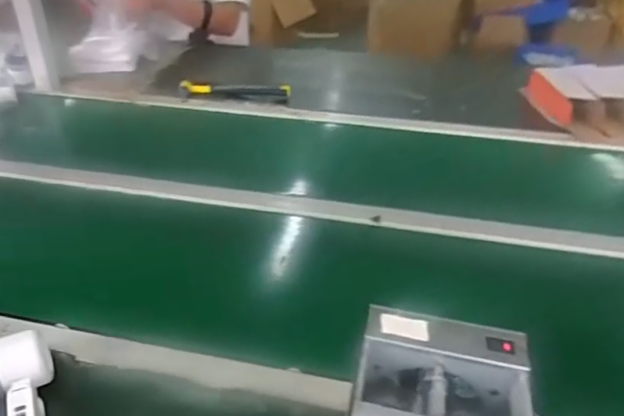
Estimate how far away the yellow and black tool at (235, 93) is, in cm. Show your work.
Opposite edges: (179, 89), (291, 95)
Actual span parallel to the image plane: about 25.1 cm
Span in pixels = sqrt((291 - 179)^2 + (95 - 89)^2) = 112 px
Focal length: about 520 px
Distance from the camera = focal length * actual span / span in pixels = 520 * 25.1 / 112 = 116.5 cm
